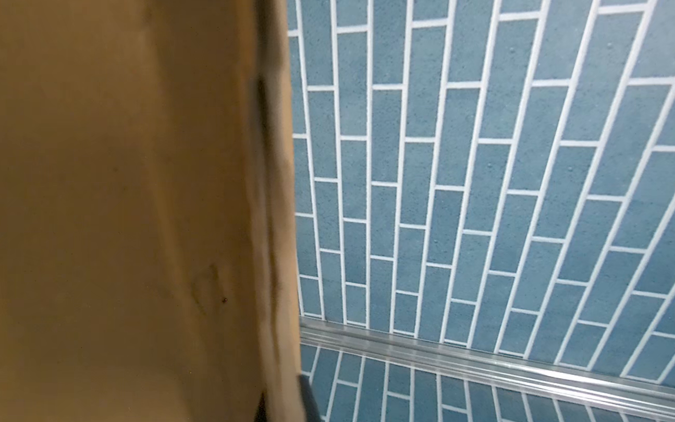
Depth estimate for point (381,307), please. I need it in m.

I'd estimate 0.640 meters.

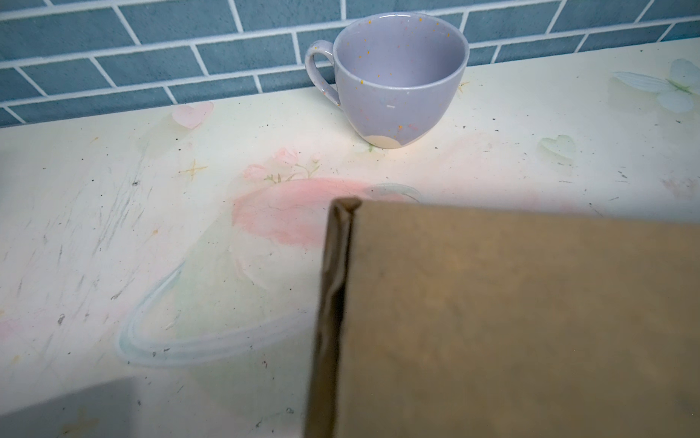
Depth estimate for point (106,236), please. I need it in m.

I'd estimate 0.240 meters.

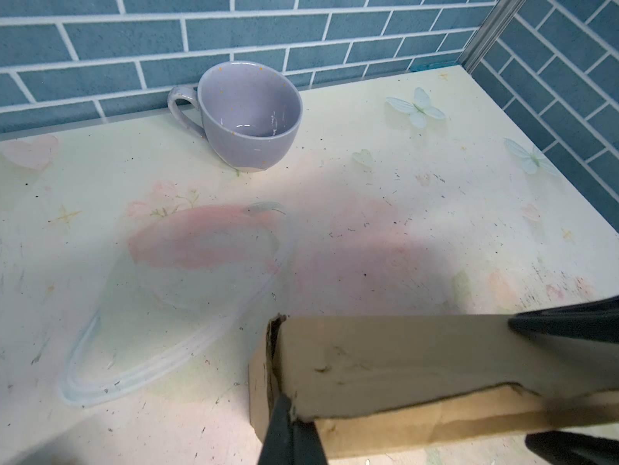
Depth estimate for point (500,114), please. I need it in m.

I'd estimate 0.598 meters.

